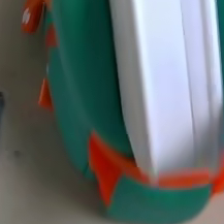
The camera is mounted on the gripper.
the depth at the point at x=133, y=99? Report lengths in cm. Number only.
13.8
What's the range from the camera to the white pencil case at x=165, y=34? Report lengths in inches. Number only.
5.0
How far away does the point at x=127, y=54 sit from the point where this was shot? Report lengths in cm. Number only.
13.1
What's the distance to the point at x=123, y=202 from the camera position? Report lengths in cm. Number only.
24.2
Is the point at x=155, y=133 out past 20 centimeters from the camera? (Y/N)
N
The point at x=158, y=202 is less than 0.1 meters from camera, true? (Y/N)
N
